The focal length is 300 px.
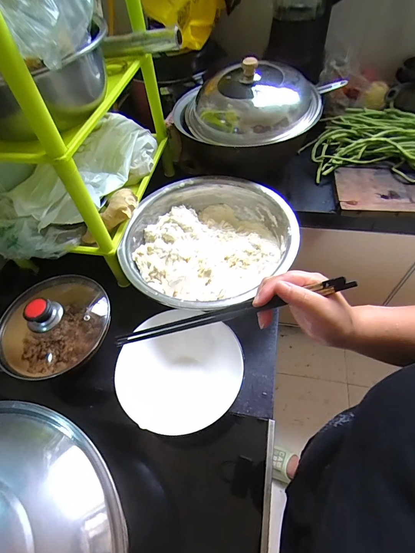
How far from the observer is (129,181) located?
0.700m

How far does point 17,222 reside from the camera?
21.27 inches

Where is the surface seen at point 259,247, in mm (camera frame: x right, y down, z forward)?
(111, -61, 637)

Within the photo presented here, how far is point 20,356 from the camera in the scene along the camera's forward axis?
52.1 centimetres

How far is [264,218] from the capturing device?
66.0 centimetres

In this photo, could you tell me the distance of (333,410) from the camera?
3.930 feet

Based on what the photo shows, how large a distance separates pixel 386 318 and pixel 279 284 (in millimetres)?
128

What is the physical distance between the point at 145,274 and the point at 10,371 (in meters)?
0.264

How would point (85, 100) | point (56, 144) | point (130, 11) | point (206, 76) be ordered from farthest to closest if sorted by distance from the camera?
point (206, 76)
point (130, 11)
point (85, 100)
point (56, 144)

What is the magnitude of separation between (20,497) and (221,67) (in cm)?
101.1

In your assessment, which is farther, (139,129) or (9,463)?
(139,129)

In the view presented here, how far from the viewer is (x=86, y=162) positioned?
67.4 centimetres

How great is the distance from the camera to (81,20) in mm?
389

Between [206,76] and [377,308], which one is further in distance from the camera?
[206,76]

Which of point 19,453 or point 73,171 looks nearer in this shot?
point 19,453

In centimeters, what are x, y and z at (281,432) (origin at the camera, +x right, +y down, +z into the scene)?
(29.2, 61.7, 118.2)

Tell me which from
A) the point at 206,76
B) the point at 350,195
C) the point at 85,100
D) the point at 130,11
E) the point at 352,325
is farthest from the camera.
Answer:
the point at 206,76

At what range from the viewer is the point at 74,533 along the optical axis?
0.998 feet

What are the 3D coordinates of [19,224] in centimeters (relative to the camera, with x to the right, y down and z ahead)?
(-33.3, -9.2, 53.0)

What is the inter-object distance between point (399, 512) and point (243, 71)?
798 mm

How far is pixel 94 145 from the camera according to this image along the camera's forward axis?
27.42 inches

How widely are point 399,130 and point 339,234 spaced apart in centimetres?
28.9

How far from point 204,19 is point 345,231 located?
0.668 m
